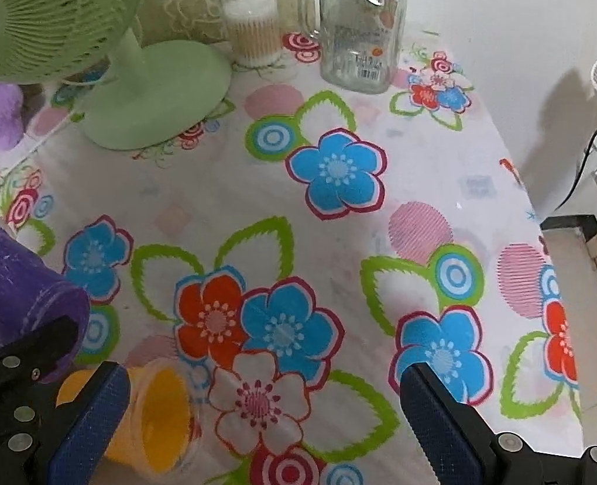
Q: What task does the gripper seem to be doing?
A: Handling cups on a table
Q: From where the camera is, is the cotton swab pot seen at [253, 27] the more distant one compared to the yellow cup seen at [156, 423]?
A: yes
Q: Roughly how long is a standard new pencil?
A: A standard new pencil is about 19 centimetres long.
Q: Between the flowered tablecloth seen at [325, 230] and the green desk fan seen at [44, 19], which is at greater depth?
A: the flowered tablecloth
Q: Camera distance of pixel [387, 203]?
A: 28.5 cm
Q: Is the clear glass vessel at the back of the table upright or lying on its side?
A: The clear glass vessel is upright.
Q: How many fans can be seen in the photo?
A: There is one fan.
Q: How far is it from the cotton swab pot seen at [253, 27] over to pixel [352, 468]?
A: 39.7 cm
